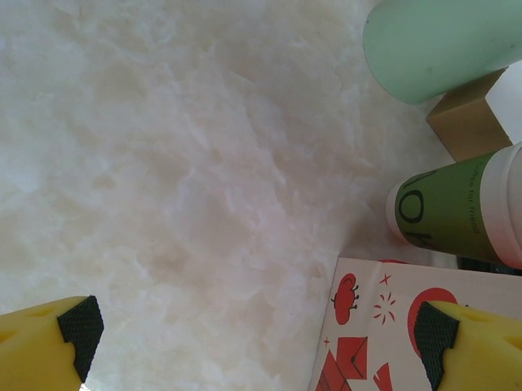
> so is the cream-rimmed green cup @ column 453, row 208 left of the tool tip or what
No
> How far must the arm move sideways so the gripper is aligned with the bag @ column 391, row 327 (cm)?
right by 7.8
> Which one, up or down in the camera frame, makes the tool point straight at the bag @ column 391, row 327?
down
> Tell me how far into the scene the cream-rimmed green cup @ column 453, row 208 sits, measured from the camera. Give it in cm. Leave out the unit.
21.8
